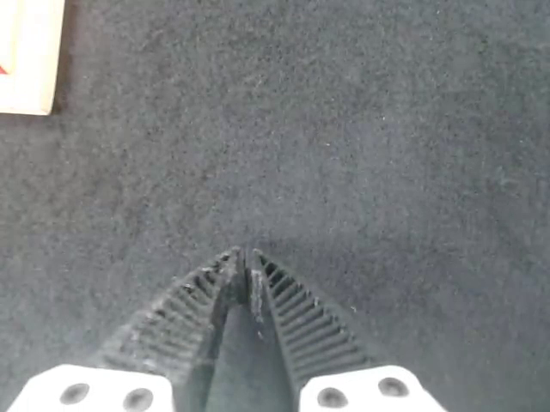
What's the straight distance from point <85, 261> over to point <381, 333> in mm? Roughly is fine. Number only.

104

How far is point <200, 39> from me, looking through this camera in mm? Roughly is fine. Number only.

138

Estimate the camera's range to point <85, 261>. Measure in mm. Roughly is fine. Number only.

135

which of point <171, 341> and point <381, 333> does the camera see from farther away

point <381, 333>

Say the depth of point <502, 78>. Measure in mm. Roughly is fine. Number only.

147

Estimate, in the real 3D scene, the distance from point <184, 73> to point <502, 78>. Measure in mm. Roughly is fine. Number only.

118

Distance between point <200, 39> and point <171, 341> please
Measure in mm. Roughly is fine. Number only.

101

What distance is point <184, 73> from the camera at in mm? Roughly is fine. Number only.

138

